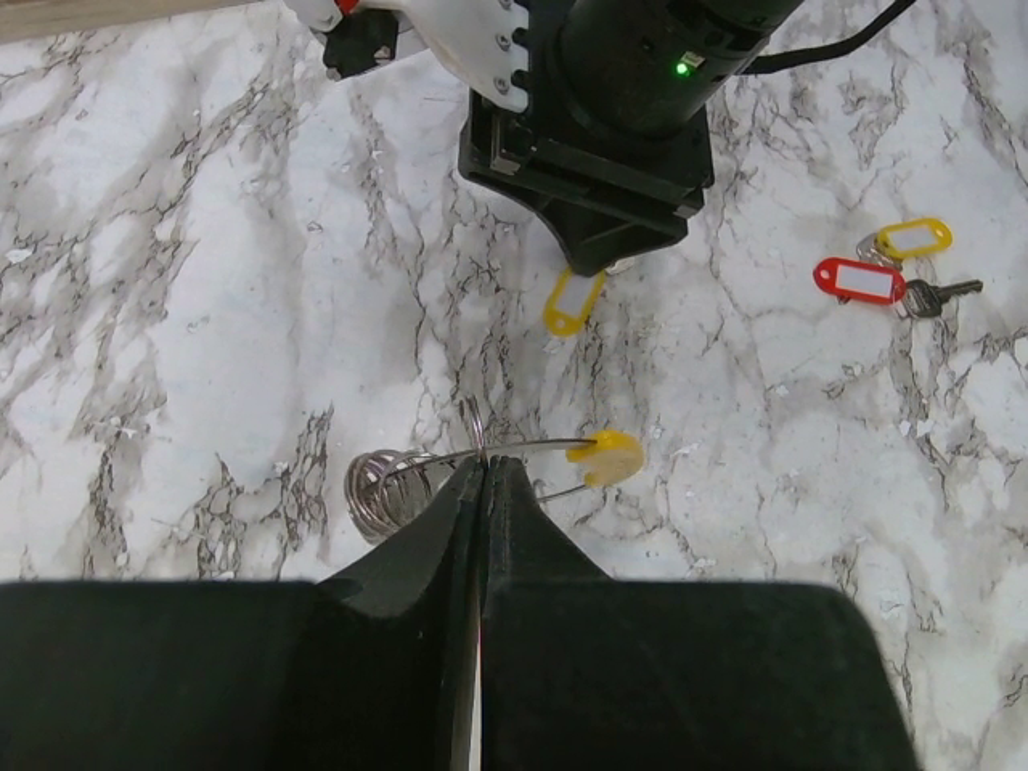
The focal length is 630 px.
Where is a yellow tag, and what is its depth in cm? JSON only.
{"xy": [572, 297], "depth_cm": 33.7}
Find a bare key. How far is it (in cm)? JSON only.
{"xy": [922, 301], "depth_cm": 35.0}
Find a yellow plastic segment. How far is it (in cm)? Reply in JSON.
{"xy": [919, 236], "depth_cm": 36.2}
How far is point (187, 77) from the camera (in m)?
0.36
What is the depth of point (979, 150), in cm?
38.9
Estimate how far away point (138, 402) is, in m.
0.30
